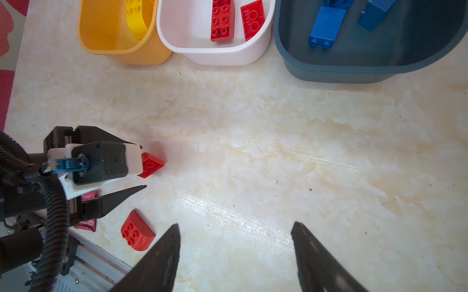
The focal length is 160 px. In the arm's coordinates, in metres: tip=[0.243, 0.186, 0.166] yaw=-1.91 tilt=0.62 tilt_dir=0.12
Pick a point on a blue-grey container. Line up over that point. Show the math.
Blue-grey container: at (423, 27)
Where the gripper would land: (265, 184)
Offset right in the image ≈ 0.175 m
Offset up in the image ≈ 0.170 m
Image right, in the arm's axes = (cos(yaw), sin(yaw)) = (cos(-1.91), sin(-1.91)) = (-0.333, -0.943)
Image up, in the arm's axes = (-sin(yaw), cos(yaw)) = (0.943, -0.333)
Move = offset right × image right + offset up × image up = 0.175 × (-0.333, -0.943) + 0.170 × (0.943, -0.333) = (0.102, -0.222) m
Goal = tip + move = (0.243, 0.186) + (0.102, -0.222) = (0.345, -0.036) m
Length of the move = √(0.102² + (-0.222)²) = 0.244 m
Already lined up (within 0.02 m)? 0.244 ≥ 0.02, so no
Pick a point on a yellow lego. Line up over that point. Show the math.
Yellow lego: at (139, 11)
Where the gripper would land: (265, 184)
Offset right in the image ≈ -0.197 m
Offset up in the image ≈ 0.261 m
Image right, in the arm's axes = (cos(yaw), sin(yaw)) = (cos(-1.91), sin(-1.91)) = (-0.333, -0.943)
Image up, in the arm's axes = (-sin(yaw), cos(yaw)) = (0.943, -0.333)
Move = offset right × image right + offset up × image up = -0.197 × (-0.333, -0.943) + 0.261 × (0.943, -0.333) = (0.312, 0.099) m
Goal = tip + move = (0.243, 0.186) + (0.312, 0.099) = (0.555, 0.285) m
Length of the move = √(0.312² + 0.099²) = 0.327 m
Already lined up (within 0.02 m)? 0.327 ≥ 0.02, so no
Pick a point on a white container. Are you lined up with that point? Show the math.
White container: at (182, 16)
Where the gripper would land: (265, 184)
Offset right in the image ≈ -0.127 m
Offset up in the image ≈ 0.253 m
Image right, in the arm's axes = (cos(yaw), sin(yaw)) = (cos(-1.91), sin(-1.91)) = (-0.333, -0.943)
Image up, in the arm's axes = (-sin(yaw), cos(yaw)) = (0.943, -0.333)
Move = offset right × image right + offset up × image up = -0.127 × (-0.333, -0.943) + 0.253 × (0.943, -0.333) = (0.281, 0.036) m
Goal = tip + move = (0.243, 0.186) + (0.281, 0.036) = (0.524, 0.222) m
Length of the move = √(0.281² + 0.036²) = 0.283 m
Lined up (within 0.02 m)? 0.283 ≥ 0.02, so no
